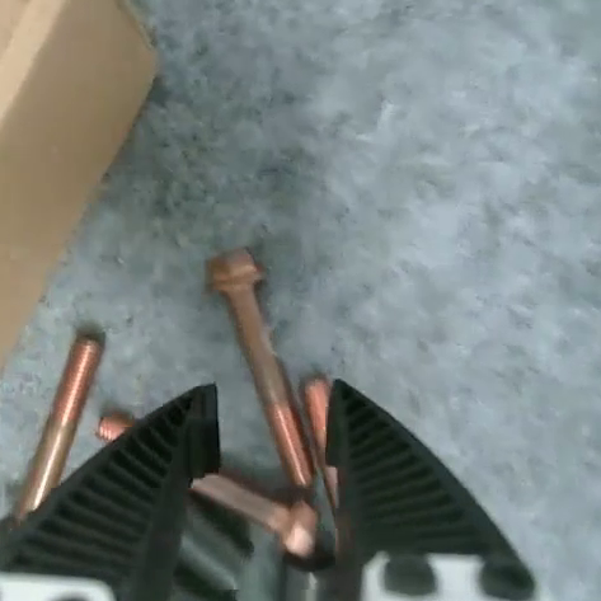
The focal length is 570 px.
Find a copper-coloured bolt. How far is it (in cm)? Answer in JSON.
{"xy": [233, 272], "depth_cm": 17.3}
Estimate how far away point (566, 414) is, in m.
0.178
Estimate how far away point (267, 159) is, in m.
0.179
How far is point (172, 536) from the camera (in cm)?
9.9
